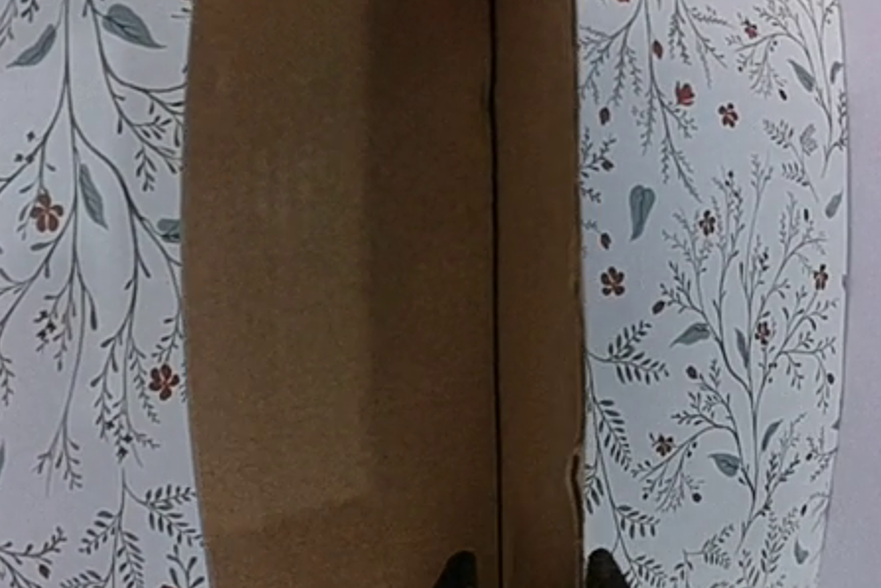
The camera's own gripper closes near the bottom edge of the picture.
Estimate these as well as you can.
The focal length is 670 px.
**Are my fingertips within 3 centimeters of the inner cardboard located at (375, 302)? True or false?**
false

